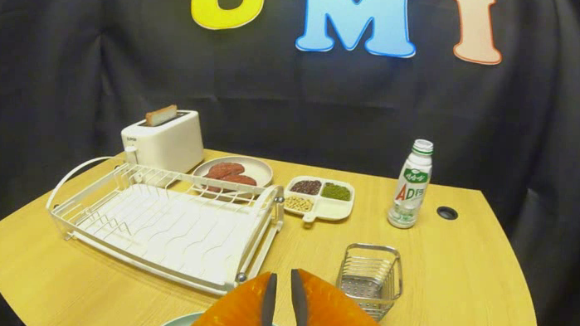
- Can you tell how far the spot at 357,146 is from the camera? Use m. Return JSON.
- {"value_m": 0.82}
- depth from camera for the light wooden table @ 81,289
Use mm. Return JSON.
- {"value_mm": 288}
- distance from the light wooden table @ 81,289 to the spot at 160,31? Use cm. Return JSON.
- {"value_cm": 92}
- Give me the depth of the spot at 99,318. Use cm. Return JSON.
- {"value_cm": 25}
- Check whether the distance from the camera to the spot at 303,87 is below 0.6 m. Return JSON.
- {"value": false}
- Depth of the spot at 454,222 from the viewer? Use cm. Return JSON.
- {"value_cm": 52}
